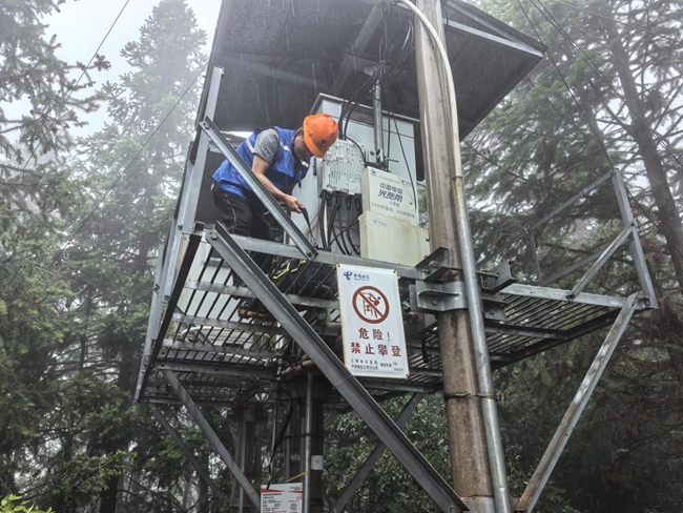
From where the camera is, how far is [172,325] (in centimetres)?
447

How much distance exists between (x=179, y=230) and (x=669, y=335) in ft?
23.5

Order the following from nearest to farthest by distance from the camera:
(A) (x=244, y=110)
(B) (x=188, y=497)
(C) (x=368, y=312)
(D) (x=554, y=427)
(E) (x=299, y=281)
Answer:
(C) (x=368, y=312) < (E) (x=299, y=281) < (A) (x=244, y=110) < (D) (x=554, y=427) < (B) (x=188, y=497)

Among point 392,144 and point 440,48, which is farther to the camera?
point 392,144

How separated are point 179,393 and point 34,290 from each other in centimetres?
618

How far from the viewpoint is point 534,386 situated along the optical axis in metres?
8.70

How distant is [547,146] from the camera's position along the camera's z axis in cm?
980

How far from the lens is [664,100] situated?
9602mm

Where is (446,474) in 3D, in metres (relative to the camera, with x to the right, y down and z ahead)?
(2.04, 4.26, 9.85)

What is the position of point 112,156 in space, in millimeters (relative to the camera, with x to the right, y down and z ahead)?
(-8740, -3837, 19266)

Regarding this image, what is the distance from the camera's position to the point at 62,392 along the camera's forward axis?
11500 millimetres

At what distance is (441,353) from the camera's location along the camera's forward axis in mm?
3146

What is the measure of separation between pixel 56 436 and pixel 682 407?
13321 millimetres

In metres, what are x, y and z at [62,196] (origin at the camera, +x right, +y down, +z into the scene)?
(-5.93, -1.28, 10.71)

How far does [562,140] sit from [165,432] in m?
11.4

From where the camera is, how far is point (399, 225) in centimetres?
429

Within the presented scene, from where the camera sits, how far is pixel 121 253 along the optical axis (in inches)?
668

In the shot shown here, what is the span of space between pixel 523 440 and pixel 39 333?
1075cm

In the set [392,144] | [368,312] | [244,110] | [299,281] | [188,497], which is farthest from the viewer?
[188,497]

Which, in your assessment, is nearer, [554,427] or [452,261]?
[452,261]

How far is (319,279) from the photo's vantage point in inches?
156

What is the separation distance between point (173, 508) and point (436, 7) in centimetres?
1415

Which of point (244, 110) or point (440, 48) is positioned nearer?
point (440, 48)
